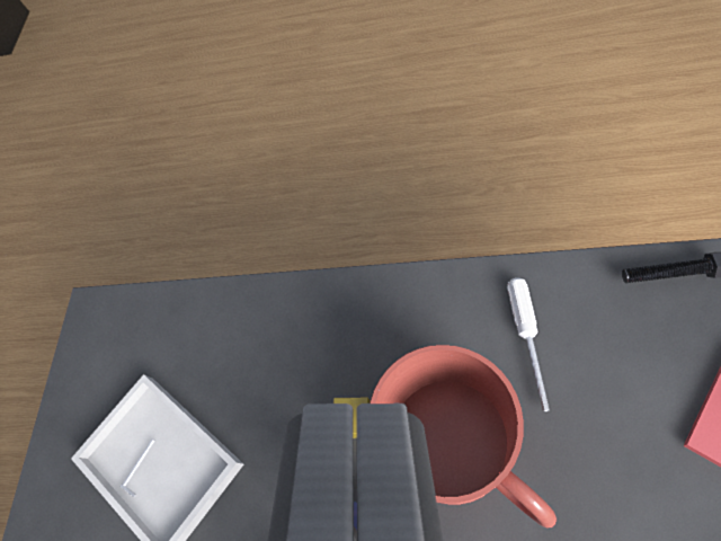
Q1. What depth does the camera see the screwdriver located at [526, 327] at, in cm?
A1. About 38cm.

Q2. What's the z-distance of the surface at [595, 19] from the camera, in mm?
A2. Close to 1363mm.

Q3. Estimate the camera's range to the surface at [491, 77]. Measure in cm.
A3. About 135cm.

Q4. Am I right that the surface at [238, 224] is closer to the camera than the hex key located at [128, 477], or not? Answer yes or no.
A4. No.

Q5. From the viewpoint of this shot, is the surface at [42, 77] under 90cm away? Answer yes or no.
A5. No.

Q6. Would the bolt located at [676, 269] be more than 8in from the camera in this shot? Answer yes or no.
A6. Yes.

